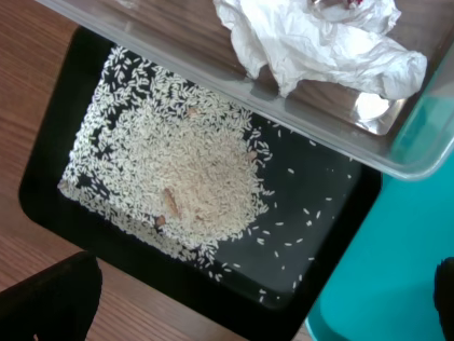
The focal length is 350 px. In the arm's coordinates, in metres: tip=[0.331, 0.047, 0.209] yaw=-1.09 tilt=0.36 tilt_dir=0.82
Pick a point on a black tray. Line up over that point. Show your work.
Black tray: pixel (270, 319)
Going straight down, the gripper lands at: (299, 157)
Error right in the image ≈ -0.024 m
Error up in the image ≈ -0.151 m
Image right, in the arm's axes = (cos(yaw), sin(yaw)) = (cos(-1.09), sin(-1.09)) = (0.462, -0.887)
Image up, in the arm's axes = (-sin(yaw), cos(yaw)) = (0.887, 0.462)
Move = error right × image right + error up × image up = -0.024 × (0.462, -0.887) + (-0.151) × (0.887, 0.462) = (-0.145, -0.048) m
New position = tip + move = (0.331, 0.047) + (-0.145, -0.048) = (0.186, -0.001) m
Length of the move = √((-0.145)² + (-0.048)²) = 0.153 m
Lined up before the move (within 0.02 m)? 0.153 ≥ 0.02, so no
